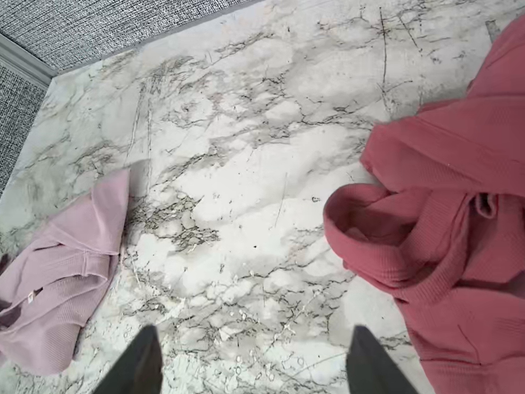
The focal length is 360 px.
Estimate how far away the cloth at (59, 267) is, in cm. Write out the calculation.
Physical span ≈ 12.1 cm
Edges: (23, 249), (106, 291)
Span in the image = √((106 − 23)² + (291 − 249)²) = 93 px
Distance from the camera = focal length × physical span / span in the image = 360 × 12.1 / 93 = 46.8 cm
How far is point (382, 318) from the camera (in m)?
0.27
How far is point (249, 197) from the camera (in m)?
0.38
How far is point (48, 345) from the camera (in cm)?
40.7
